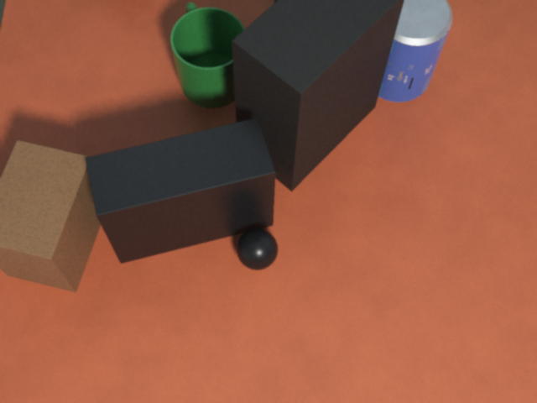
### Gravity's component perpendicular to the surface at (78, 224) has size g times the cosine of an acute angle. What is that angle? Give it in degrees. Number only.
90

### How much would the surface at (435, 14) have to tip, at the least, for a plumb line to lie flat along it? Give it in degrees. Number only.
90

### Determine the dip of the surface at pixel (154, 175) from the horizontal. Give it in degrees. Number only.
0

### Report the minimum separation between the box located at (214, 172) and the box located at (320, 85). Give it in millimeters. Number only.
10

